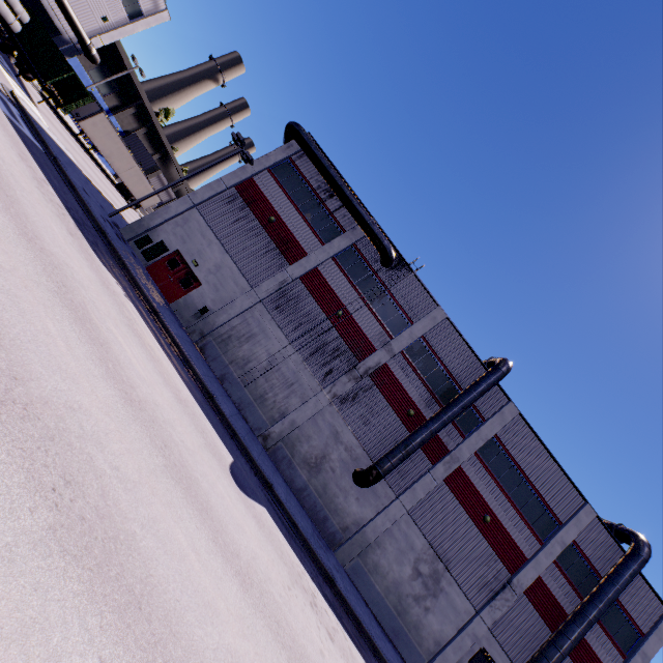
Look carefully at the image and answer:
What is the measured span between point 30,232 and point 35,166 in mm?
7444

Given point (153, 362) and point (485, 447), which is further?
point (485, 447)

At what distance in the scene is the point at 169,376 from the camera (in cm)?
1233

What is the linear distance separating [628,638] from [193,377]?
30.6m

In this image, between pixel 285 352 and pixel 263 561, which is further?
pixel 285 352

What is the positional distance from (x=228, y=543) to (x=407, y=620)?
1747 cm

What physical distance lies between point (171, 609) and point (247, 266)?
64.0 feet

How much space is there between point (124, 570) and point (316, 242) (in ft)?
68.7

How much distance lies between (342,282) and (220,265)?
824 centimetres

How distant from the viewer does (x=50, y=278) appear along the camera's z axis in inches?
325

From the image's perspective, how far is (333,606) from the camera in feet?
43.3

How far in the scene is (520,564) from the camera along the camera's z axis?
20.6m

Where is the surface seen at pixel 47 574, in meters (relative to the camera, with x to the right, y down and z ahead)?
(-3.07, 2.62, 3.58)

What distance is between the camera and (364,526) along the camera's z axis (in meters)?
19.8

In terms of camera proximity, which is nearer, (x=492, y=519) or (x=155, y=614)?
(x=155, y=614)

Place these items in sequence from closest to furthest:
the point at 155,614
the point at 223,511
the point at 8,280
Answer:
the point at 155,614 < the point at 8,280 < the point at 223,511

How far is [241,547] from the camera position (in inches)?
342

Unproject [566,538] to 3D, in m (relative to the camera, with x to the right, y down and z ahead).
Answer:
(14.91, 13.13, 21.06)

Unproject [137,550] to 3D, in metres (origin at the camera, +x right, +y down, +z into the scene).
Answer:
(-2.97, 3.35, 5.07)

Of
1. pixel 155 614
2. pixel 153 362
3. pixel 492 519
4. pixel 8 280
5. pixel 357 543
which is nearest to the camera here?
pixel 155 614

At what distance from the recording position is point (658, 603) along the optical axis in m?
21.2

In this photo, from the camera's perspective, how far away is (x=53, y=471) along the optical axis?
4.53 m

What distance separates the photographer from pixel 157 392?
10195 millimetres
